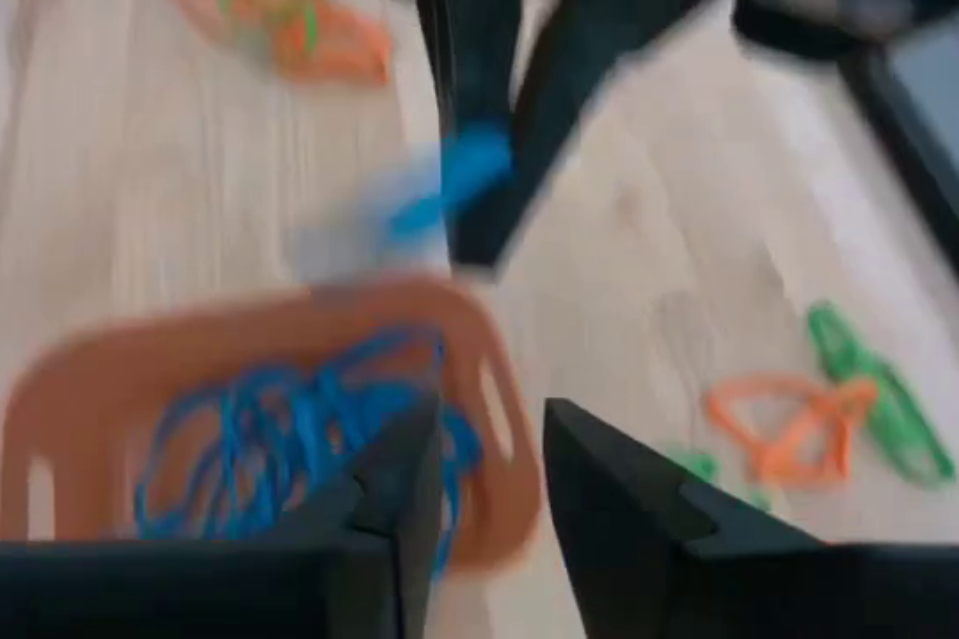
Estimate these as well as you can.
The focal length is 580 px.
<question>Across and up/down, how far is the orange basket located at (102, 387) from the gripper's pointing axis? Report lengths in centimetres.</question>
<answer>It's 13 centimetres left and 4 centimetres down in the gripper's frame.</answer>
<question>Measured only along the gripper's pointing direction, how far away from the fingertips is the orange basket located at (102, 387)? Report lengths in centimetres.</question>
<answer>8 centimetres or so.</answer>
